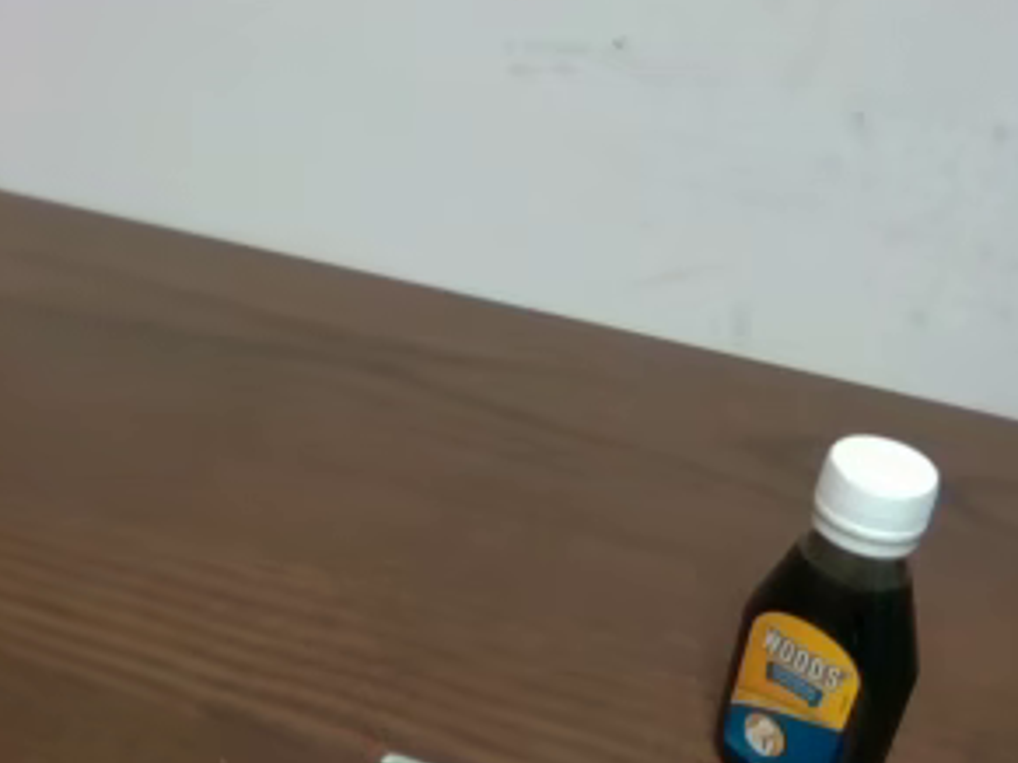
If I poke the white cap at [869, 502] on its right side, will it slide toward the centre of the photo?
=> yes
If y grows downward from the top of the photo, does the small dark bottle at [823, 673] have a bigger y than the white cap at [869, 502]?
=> yes
